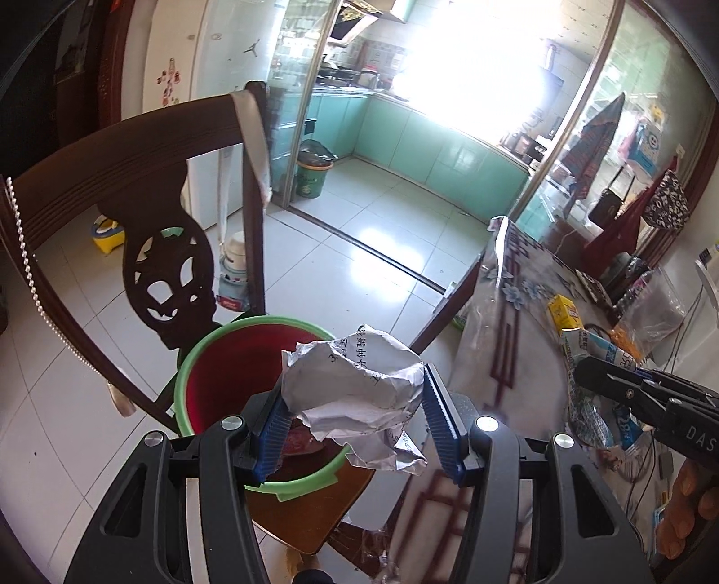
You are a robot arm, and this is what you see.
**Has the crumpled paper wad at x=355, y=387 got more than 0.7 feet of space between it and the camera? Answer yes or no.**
no

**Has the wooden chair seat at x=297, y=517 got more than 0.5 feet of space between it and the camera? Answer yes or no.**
yes

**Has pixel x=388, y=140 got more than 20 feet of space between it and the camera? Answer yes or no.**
no

